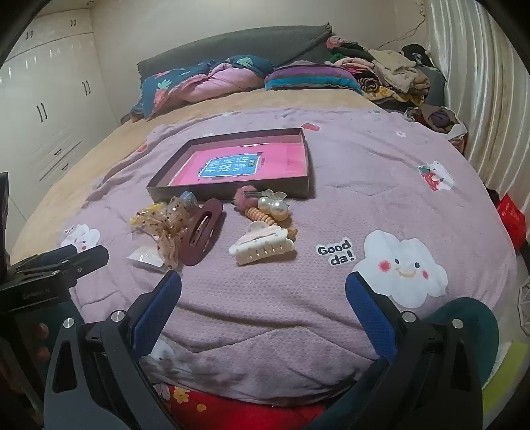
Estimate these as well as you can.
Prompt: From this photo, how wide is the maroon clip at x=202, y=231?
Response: 3.6 centimetres

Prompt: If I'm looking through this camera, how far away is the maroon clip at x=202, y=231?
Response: 27.7 centimetres

